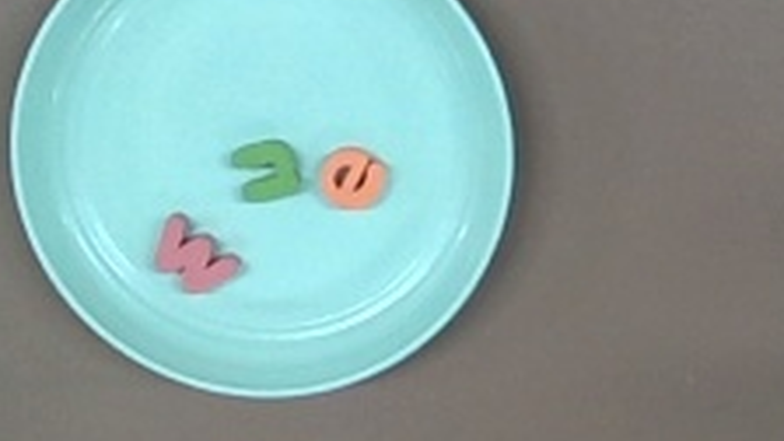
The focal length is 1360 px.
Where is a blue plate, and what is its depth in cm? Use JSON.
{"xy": [236, 26], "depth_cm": 54.1}
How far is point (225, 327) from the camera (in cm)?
56.6
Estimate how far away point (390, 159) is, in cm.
55.3
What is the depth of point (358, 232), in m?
0.561
